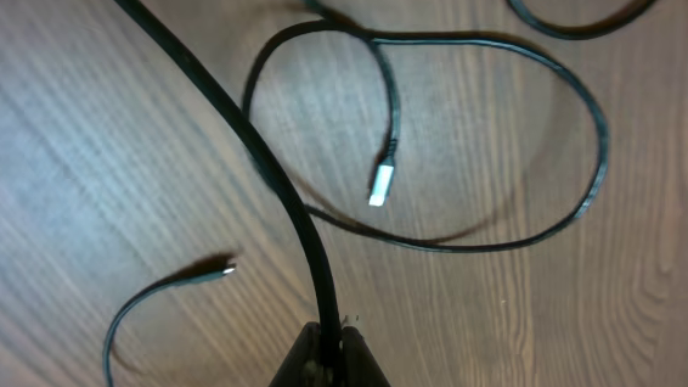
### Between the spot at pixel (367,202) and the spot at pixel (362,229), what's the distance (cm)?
Looks like 2.0 centimetres.

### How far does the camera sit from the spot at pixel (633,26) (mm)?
It's roughly 223 millimetres from the lens.

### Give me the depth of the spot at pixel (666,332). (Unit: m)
Maybe 0.381 metres.

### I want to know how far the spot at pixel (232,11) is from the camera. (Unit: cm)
Close to 18.4 centimetres.

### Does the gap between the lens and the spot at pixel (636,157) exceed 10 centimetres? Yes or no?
Yes

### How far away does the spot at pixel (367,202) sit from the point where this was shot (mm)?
247 millimetres from the camera.

